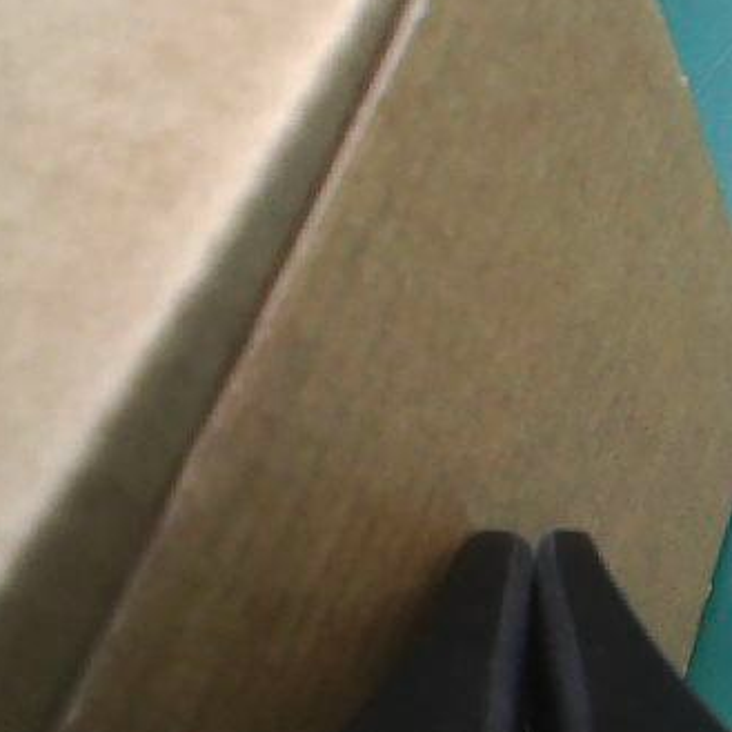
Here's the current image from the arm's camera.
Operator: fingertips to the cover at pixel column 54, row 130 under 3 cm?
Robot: No
